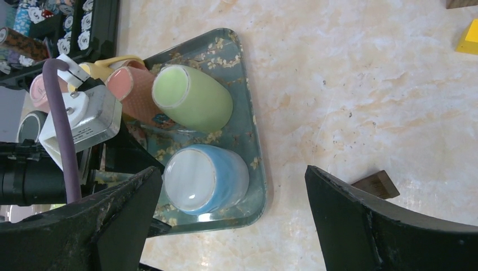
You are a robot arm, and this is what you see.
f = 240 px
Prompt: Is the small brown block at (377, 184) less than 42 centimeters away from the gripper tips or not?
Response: Yes

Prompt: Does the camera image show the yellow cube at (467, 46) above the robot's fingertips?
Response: Yes

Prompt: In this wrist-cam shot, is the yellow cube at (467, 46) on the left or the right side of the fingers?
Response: Right

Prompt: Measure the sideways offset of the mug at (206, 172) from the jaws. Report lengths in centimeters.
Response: Left by 3.2 centimeters

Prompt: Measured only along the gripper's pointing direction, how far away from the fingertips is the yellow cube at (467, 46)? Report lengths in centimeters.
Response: 16.7 centimeters

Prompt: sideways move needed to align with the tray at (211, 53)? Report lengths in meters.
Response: Left by 0.041 meters

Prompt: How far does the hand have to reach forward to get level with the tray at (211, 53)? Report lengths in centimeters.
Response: 29.0 centimeters

